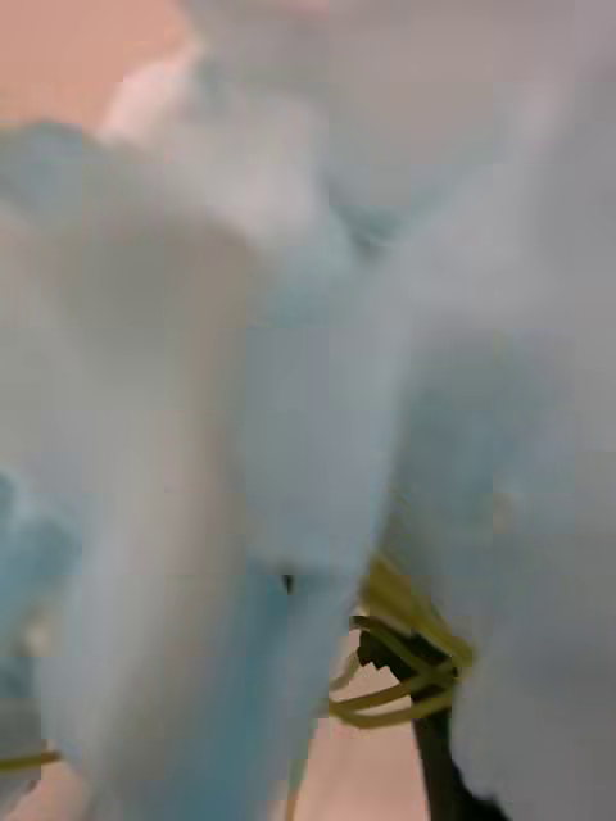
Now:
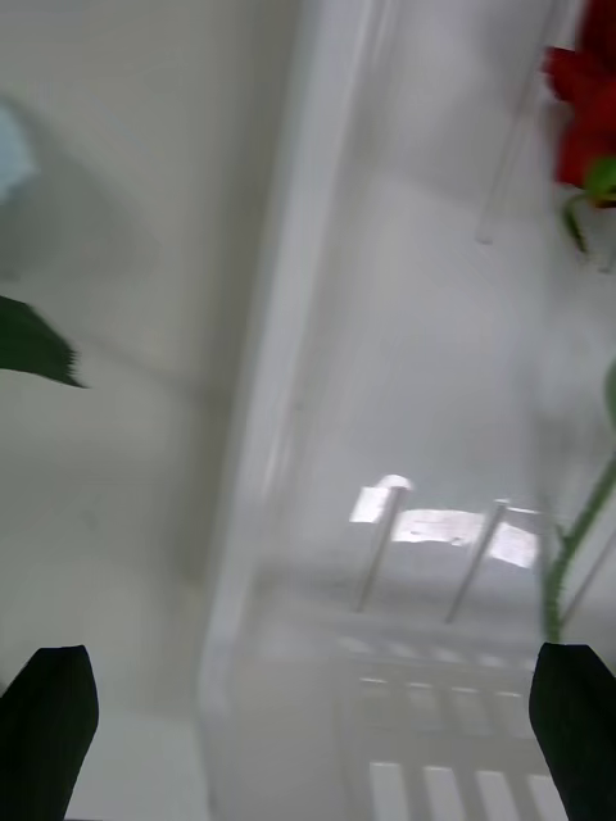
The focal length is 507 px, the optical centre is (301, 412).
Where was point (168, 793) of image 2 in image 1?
out of view
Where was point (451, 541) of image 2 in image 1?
out of view
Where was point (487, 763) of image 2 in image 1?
out of view
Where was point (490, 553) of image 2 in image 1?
out of view
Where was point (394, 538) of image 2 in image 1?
out of view
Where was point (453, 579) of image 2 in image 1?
out of view
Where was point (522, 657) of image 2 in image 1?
out of view
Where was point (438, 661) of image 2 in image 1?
out of view
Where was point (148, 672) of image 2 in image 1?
out of view
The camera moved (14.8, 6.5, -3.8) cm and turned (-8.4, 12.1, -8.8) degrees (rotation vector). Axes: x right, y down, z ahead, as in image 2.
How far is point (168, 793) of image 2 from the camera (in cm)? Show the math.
In image 1: out of view, so can't triangulate
Estimated depth ≈ 32.2 cm
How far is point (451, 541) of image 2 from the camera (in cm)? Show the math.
In image 1: out of view, so can't triangulate
Estimated depth ≈ 23.1 cm
